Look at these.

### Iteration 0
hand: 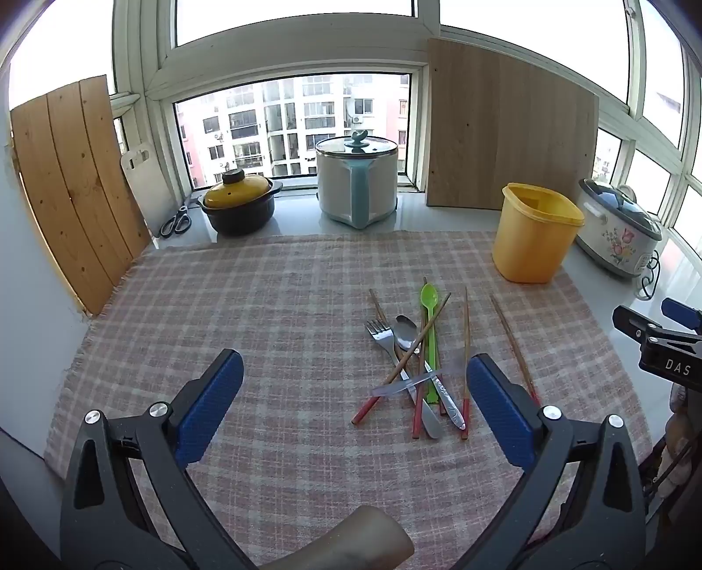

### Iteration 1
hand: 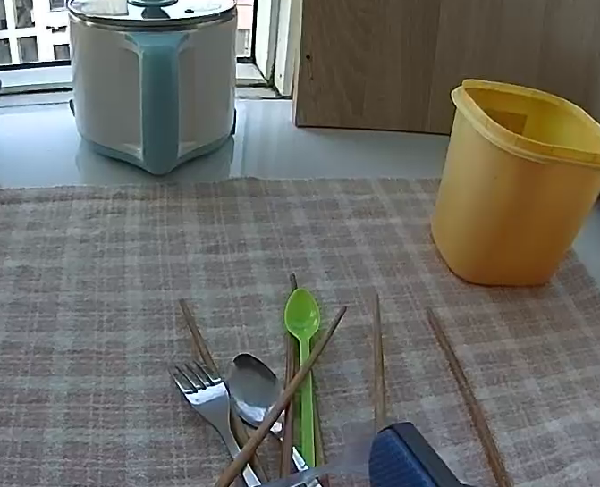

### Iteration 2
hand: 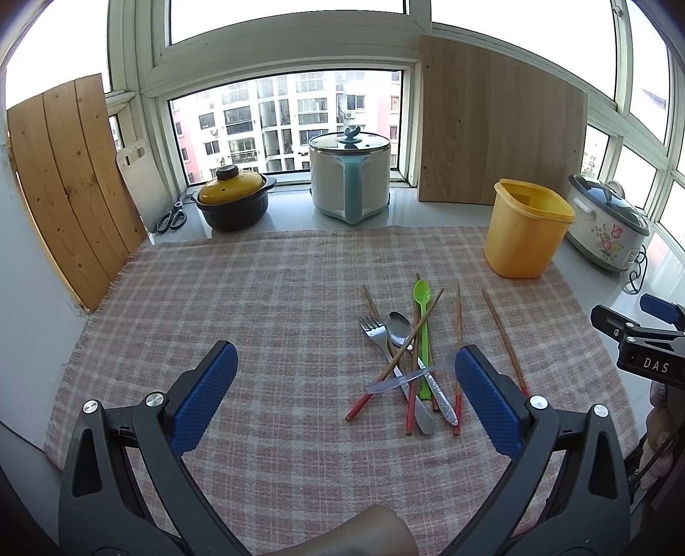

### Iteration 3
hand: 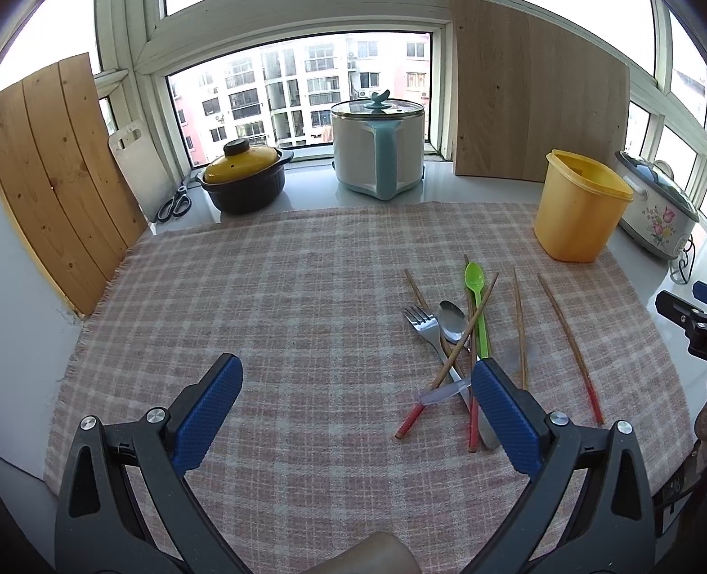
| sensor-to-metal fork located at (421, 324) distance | 10.7 in |
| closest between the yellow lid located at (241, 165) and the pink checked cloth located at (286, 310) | the pink checked cloth |
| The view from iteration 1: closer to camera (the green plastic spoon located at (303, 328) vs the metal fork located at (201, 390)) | the metal fork |
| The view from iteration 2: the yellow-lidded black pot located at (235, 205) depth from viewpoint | 18.5 in |
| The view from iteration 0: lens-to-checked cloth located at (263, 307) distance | 14.8 in |
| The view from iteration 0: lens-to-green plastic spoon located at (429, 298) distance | 14.4 in |
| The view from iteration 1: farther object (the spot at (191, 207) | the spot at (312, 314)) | the spot at (191, 207) |
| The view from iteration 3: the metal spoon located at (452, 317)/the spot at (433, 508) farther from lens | the metal spoon located at (452, 317) |
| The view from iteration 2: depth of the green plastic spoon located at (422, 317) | 12.8 in |
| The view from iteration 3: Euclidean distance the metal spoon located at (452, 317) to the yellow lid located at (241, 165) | 15.7 in |
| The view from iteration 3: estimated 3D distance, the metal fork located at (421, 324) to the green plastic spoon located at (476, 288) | 3.4 in |
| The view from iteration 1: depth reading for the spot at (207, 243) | 17.5 in |
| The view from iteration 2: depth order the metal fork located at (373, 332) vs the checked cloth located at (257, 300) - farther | the checked cloth |
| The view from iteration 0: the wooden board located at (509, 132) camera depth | 19.5 in |
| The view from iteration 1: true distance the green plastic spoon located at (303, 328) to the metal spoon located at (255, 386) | 2.3 in |
